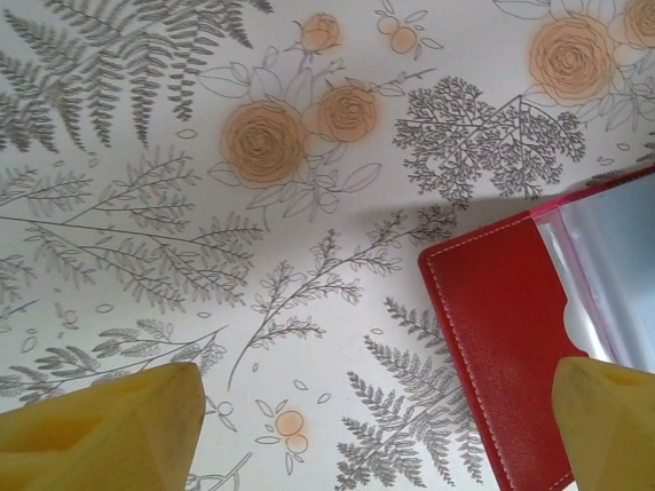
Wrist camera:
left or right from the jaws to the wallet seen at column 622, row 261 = Right.
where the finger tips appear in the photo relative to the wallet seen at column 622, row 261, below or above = Below.
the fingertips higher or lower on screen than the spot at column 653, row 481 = Higher.
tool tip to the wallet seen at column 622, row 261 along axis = 10 cm.
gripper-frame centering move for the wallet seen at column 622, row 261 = 11 cm right, 3 cm down.
